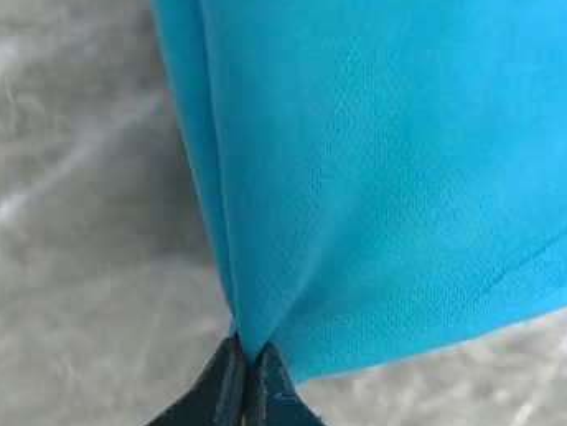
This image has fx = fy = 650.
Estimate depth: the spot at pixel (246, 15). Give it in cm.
14.1 centimetres

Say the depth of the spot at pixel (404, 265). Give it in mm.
169 millimetres

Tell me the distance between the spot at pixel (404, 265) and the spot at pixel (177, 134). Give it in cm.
6.7 centimetres

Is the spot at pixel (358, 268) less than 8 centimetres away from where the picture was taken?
No

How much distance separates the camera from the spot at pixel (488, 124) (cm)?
17.8 centimetres

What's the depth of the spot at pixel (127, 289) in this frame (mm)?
174 millimetres

